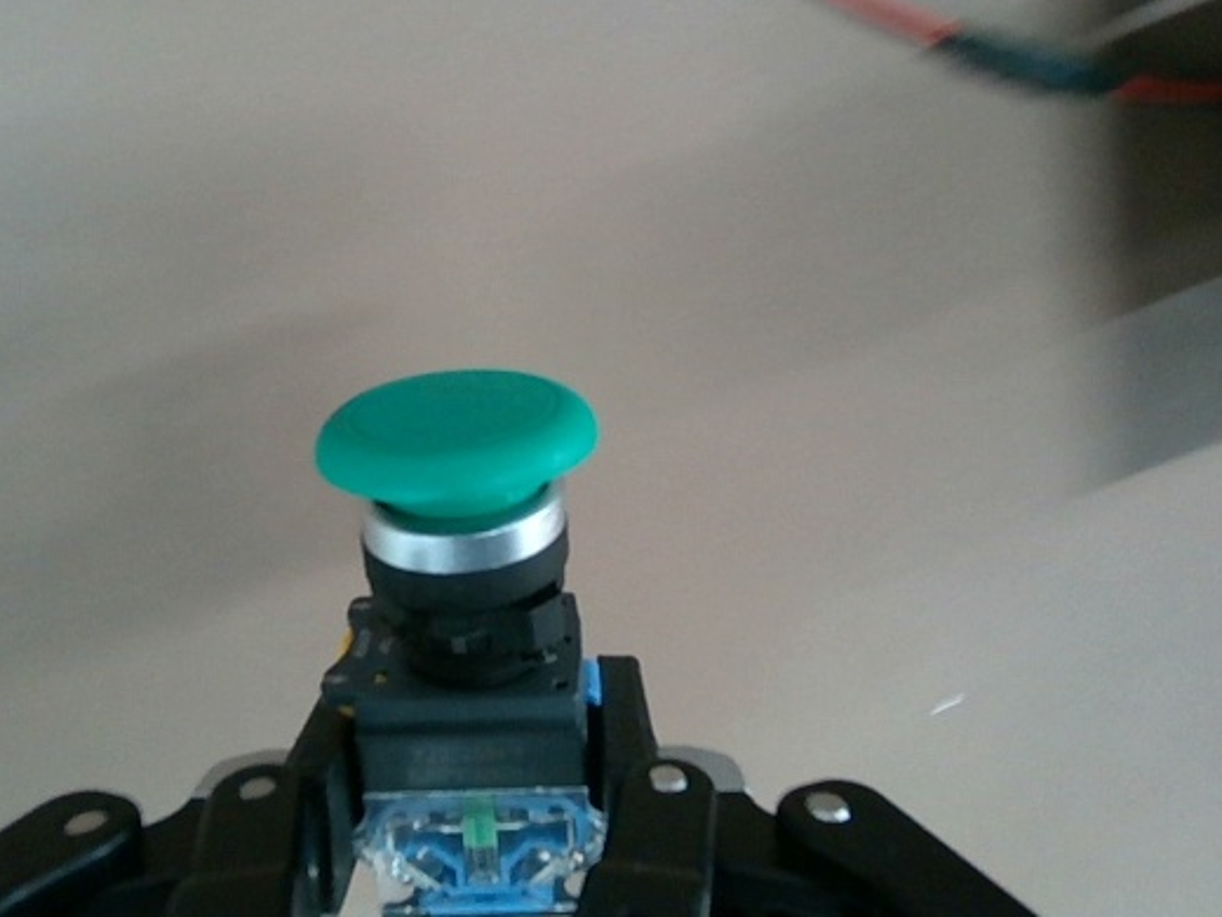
Q1. the green-capped button at x=440, y=445, width
Use m. Return JSON.
A1. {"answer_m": 0.040}

Q2. Give me the range from the camera to the green-capped button at x=440, y=445. Use m. Return JSON.
A2. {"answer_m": 0.127}

